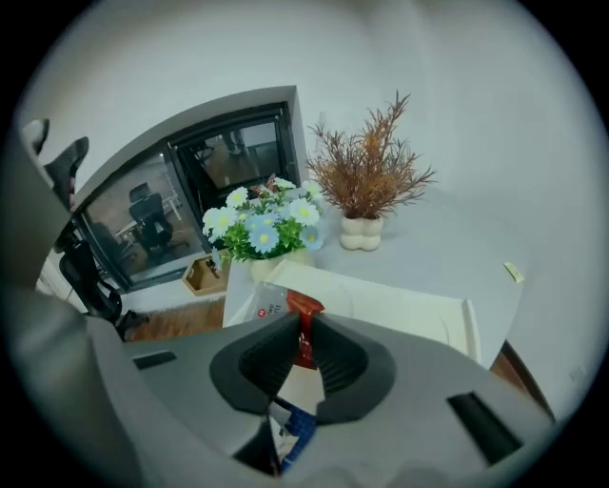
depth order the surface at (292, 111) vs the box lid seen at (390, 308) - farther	surface at (292, 111)
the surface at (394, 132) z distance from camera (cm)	71
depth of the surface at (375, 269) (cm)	26
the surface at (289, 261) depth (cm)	20
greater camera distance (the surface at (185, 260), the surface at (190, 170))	surface at (185, 260)
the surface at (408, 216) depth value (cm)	40
